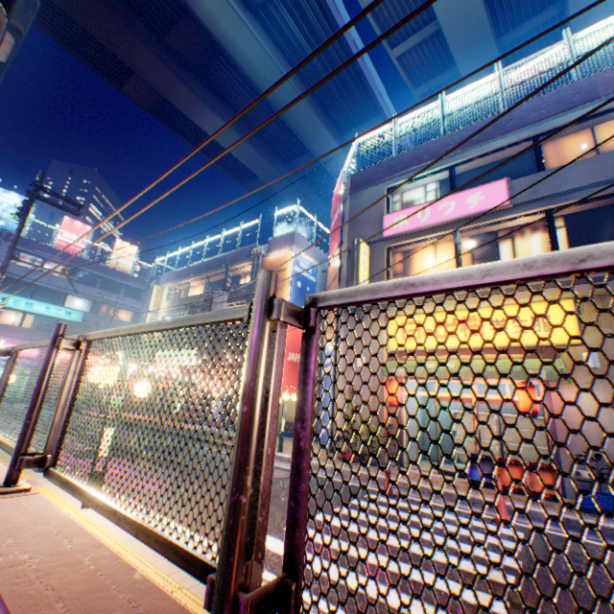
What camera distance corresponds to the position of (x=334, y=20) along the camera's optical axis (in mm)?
20062

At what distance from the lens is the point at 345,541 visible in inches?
190

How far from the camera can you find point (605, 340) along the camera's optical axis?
8336 mm

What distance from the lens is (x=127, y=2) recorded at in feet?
65.9

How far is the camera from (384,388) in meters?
11.3

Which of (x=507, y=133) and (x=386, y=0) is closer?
(x=507, y=133)

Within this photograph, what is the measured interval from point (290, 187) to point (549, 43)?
22682 millimetres

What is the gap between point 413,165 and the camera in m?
13.3

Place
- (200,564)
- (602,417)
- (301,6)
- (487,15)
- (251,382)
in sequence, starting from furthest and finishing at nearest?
(301,6)
(487,15)
(602,417)
(200,564)
(251,382)

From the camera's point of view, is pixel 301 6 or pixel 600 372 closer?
pixel 600 372

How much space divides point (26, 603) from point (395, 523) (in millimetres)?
6129

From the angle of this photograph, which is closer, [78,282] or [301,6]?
[301,6]

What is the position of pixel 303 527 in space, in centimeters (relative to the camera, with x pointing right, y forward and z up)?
(-1, 106, -76)

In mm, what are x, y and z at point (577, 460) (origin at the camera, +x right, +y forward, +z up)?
(642, 729, -364)

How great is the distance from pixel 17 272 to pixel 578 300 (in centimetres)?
4219

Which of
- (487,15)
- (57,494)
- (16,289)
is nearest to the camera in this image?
(57,494)

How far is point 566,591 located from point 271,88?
6.74 metres

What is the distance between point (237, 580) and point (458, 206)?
12855mm

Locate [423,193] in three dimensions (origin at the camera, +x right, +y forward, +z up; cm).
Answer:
(507, 1334, 494)

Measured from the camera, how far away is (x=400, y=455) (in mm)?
10570

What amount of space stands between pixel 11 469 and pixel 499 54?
28922 mm

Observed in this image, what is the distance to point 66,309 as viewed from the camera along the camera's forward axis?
110 ft

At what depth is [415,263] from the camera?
12.6 meters
